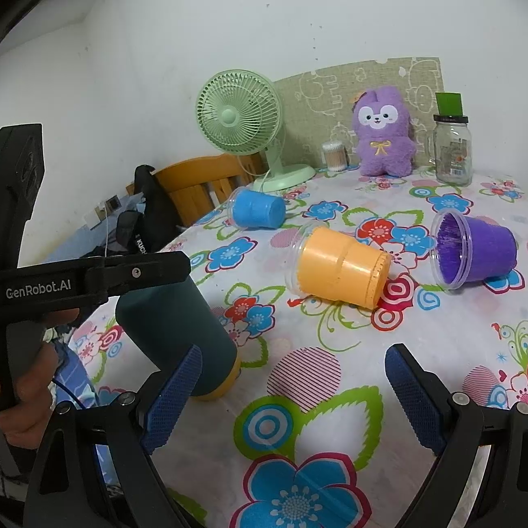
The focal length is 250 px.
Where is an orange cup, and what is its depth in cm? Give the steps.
Pixel: (330, 265)
Edges: (330, 300), (344, 234)
Span in pixels = √((344 - 330)² + (300 - 234)²) = 67 px
True span ≈ 6.0 cm
Distance from the camera = focal length · true span / span in pixels = 250 · 6.0 / 67 = 22.4 cm
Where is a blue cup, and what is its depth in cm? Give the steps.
Pixel: (248, 208)
Edges: (256, 191), (256, 227)
Span in pixels = 227 - 191 = 36 px
True span ≈ 6.0 cm
Distance from the camera = focal length · true span / span in pixels = 250 · 6.0 / 36 = 41.7 cm
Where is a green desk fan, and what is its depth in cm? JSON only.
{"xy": [239, 114], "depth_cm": 44.3}
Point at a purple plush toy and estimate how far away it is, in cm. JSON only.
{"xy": [381, 116], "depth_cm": 43.2}
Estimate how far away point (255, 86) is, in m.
0.404
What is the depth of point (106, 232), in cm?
108.3
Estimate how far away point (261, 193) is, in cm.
40.0
